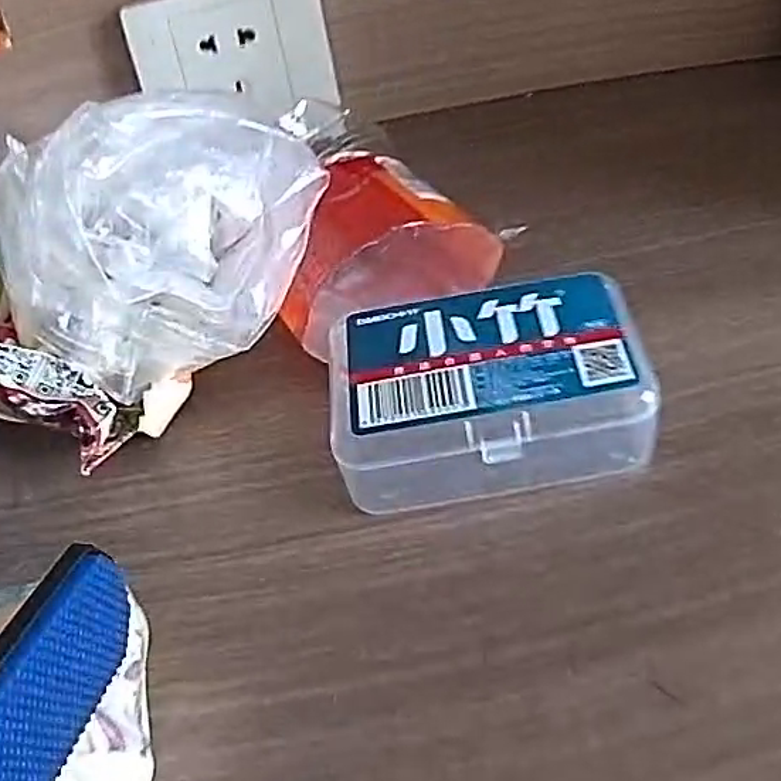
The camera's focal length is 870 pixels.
The side of the image the blue label must move toward to reach the wall socket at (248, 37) is the left.
Along the camera's depth axis, the wall socket relative to the blue label is farther.
The vertical direction in the picture that takes the blue label to the wall socket is up.
